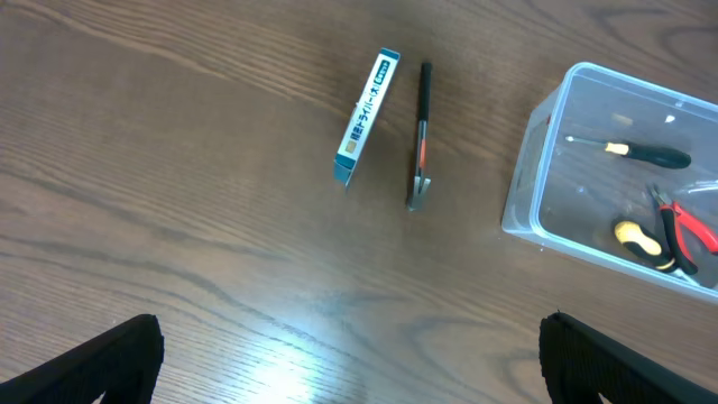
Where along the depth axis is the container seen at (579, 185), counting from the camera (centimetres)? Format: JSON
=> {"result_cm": 44.6}
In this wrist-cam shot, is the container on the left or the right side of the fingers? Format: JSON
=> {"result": "right"}
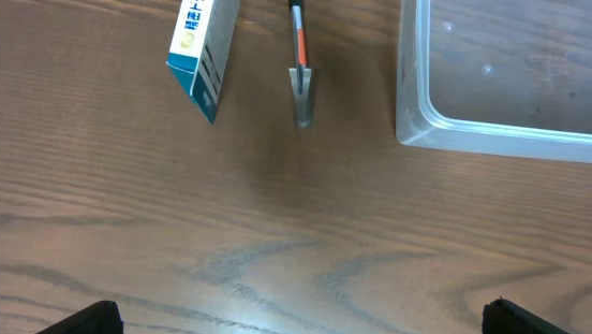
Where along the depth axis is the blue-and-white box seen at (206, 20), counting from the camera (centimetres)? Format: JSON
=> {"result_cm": 23.9}
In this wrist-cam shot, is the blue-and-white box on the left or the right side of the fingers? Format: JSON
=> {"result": "left"}
